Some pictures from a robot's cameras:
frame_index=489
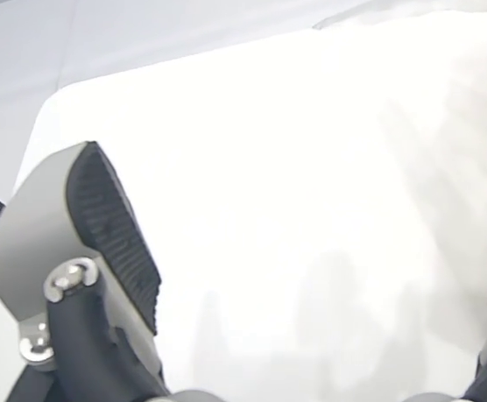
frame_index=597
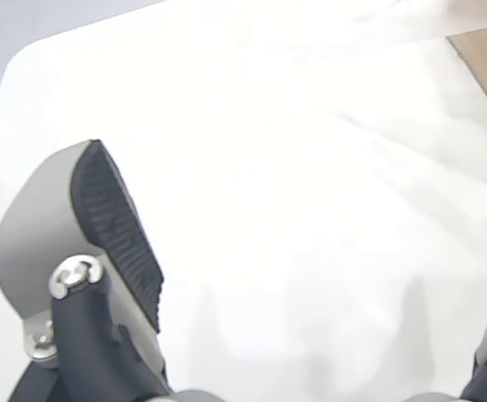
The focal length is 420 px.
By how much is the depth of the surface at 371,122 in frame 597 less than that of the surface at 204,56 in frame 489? 0.104 meters
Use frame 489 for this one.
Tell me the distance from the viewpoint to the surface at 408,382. 0.215 meters
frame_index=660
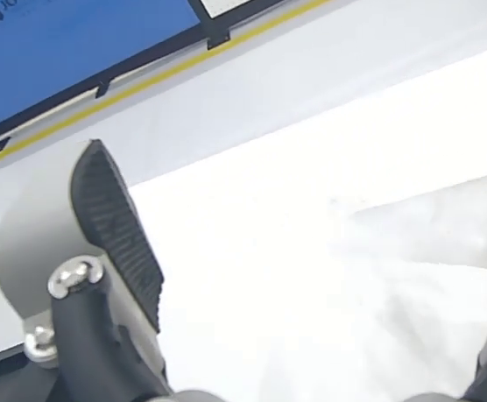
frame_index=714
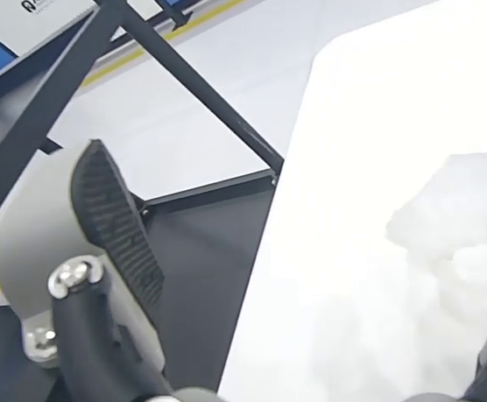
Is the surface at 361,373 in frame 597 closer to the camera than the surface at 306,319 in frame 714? yep
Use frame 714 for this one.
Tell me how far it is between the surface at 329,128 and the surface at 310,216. 0.083 meters
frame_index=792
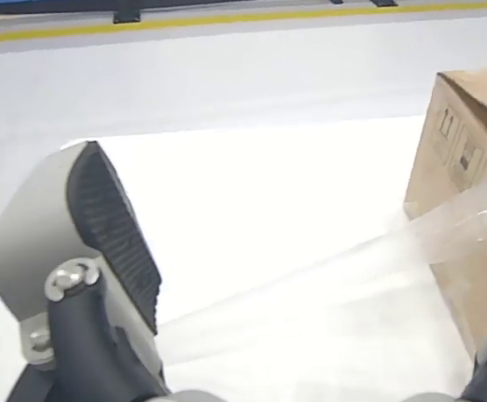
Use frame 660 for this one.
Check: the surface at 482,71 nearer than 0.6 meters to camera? yep
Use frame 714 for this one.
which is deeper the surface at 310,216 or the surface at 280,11 the surface at 280,11
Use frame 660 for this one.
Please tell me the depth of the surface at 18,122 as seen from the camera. 2.500 meters
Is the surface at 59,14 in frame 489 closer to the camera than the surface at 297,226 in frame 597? nope
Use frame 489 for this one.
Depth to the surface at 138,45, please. 1.488 meters
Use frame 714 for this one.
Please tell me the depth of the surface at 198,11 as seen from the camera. 2.664 meters
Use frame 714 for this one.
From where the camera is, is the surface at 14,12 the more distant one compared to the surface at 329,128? yep
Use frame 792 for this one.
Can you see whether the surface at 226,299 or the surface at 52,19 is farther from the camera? the surface at 52,19
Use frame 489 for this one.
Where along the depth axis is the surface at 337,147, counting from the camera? 0.296 meters
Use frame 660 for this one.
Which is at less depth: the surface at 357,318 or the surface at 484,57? the surface at 357,318
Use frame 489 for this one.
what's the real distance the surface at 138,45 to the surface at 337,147 1.370 meters
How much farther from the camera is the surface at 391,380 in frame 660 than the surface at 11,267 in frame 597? 0.128 meters
